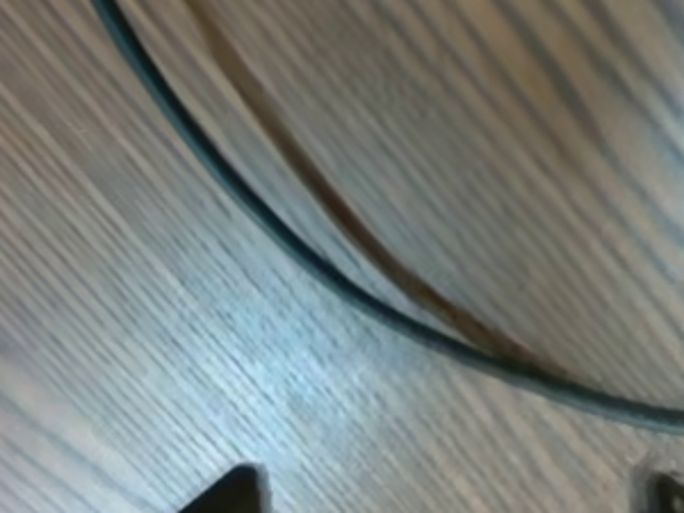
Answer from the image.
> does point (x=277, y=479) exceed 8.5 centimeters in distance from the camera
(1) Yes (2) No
1
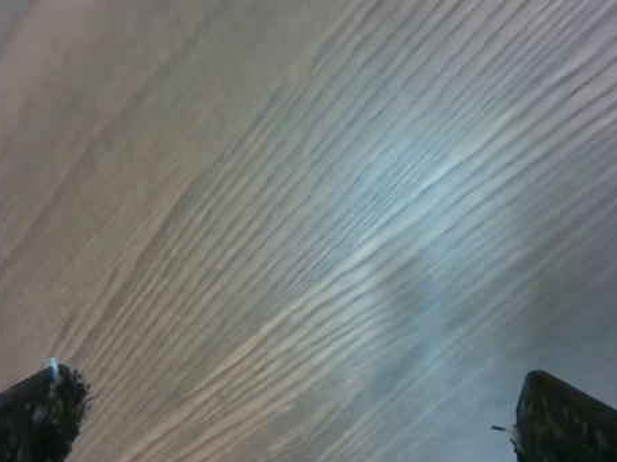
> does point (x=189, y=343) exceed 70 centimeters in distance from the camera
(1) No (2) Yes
1
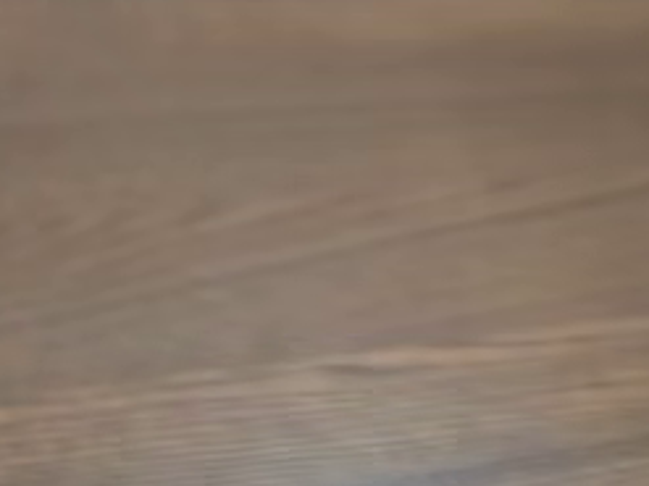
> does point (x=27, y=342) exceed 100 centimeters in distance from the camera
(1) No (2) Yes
1
